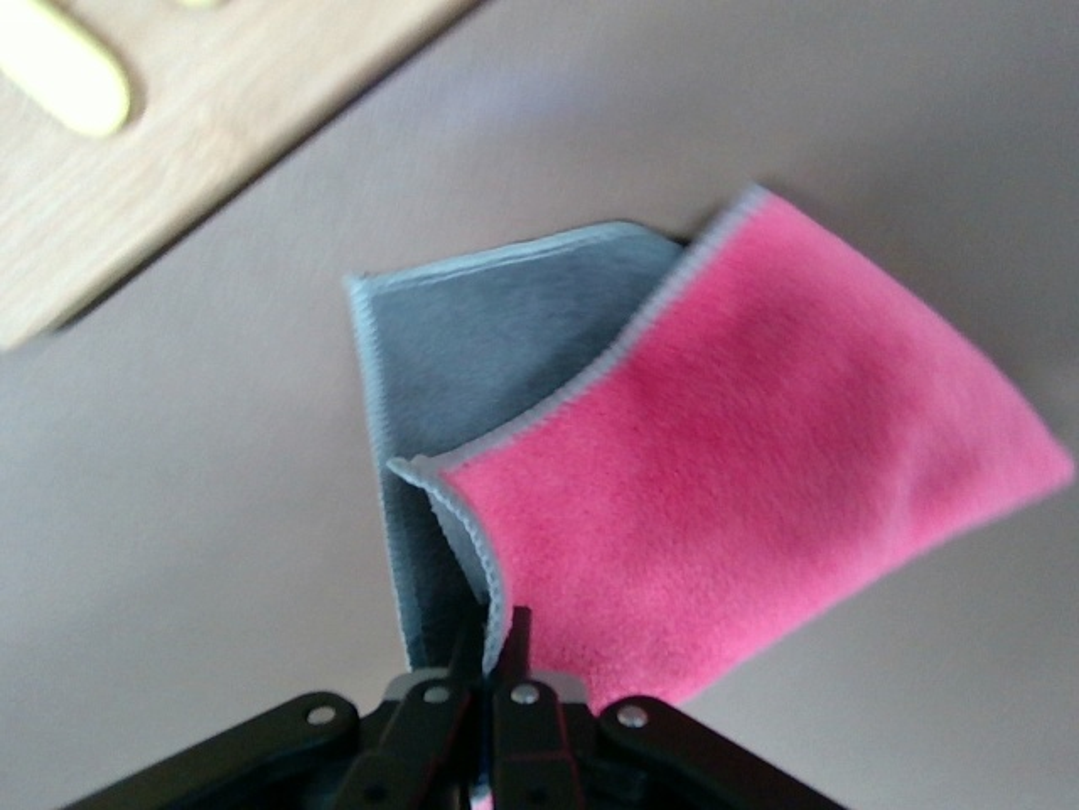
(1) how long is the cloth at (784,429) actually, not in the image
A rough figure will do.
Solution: 191 mm
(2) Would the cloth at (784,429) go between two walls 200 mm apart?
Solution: yes
